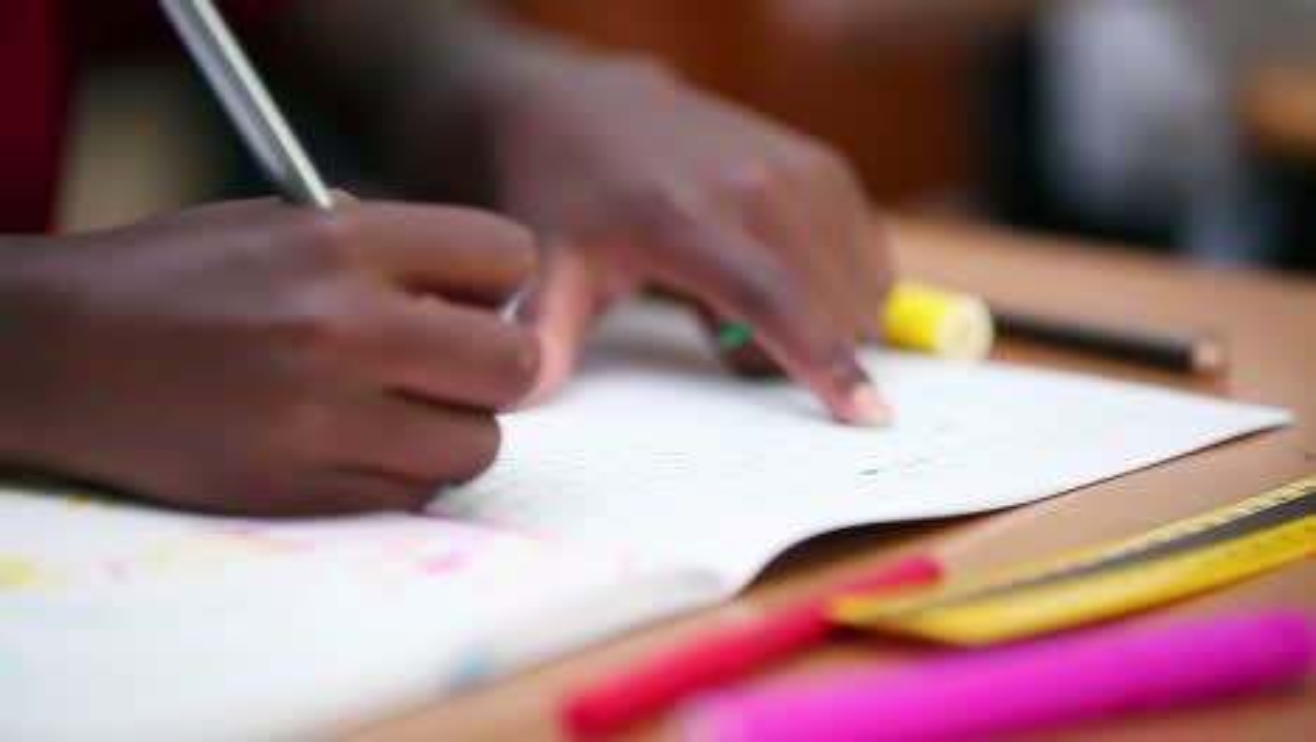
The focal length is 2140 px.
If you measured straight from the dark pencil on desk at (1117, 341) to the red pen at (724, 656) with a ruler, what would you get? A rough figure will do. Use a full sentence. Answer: Measured in 3D, the distance from the dark pencil on desk at (1117, 341) to the red pen at (724, 656) is 29 cm.
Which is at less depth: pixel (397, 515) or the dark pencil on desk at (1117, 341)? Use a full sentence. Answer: Checking pixel (397, 515) against the dark pencil on desk at (1117, 341), the one with less depth is pixel (397, 515).
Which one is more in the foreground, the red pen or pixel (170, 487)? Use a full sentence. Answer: Comparing the red pen and pixel (170, 487), the smaller distance from the camera belongs to the red pen.
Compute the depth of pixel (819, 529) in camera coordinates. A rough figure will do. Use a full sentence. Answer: Measured from the camera, pixel (819, 529) is 49 cm away.
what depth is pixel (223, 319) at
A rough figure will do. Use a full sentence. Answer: The distance between the lens and pixel (223, 319) is 49 cm.
